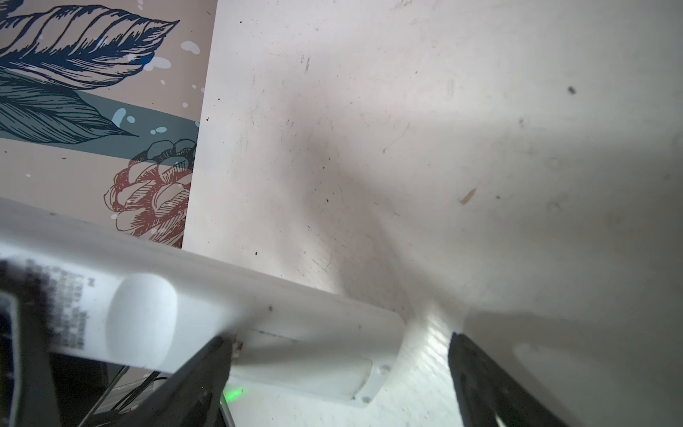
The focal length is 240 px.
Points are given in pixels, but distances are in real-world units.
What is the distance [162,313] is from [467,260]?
0.120m

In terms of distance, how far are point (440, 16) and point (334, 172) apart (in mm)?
96

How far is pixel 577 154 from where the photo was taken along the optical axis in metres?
0.081

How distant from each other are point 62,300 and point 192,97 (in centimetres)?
45.9

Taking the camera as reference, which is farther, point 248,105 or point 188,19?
point 188,19

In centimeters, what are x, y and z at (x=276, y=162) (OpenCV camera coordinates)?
(-5.8, -4.0, 21.9)

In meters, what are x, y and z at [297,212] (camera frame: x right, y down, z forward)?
(-0.034, 0.002, 0.192)

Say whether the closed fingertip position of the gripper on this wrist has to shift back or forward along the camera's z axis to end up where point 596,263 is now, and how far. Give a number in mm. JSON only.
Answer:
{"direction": "back", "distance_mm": 17}

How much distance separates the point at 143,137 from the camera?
1.355ft

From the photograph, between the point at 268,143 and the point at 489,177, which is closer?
the point at 489,177

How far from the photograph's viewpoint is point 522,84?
0.304ft

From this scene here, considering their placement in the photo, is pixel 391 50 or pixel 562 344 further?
pixel 391 50

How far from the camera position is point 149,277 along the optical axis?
0.081 meters

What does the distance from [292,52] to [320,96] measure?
63 millimetres

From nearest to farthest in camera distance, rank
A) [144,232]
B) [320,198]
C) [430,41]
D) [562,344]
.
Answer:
[562,344] → [430,41] → [320,198] → [144,232]

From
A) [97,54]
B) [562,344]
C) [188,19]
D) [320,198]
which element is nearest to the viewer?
[562,344]

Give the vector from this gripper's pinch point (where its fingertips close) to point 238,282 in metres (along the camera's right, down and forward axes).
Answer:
(-0.036, -0.025, -0.007)

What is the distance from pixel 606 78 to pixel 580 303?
69 mm

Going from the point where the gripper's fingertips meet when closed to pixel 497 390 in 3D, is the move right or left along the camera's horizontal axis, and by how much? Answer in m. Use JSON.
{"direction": "right", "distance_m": 0.045}

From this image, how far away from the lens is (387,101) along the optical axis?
13.6cm

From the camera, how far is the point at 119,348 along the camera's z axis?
0.285ft

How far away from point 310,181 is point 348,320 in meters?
0.109

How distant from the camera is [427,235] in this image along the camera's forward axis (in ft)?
0.382

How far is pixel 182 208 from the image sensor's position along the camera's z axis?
0.486 meters

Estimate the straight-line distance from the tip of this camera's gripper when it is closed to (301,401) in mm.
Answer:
122

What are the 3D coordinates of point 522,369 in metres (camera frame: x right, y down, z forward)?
(0.068, 0.056, 0.089)

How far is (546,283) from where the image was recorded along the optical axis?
85mm
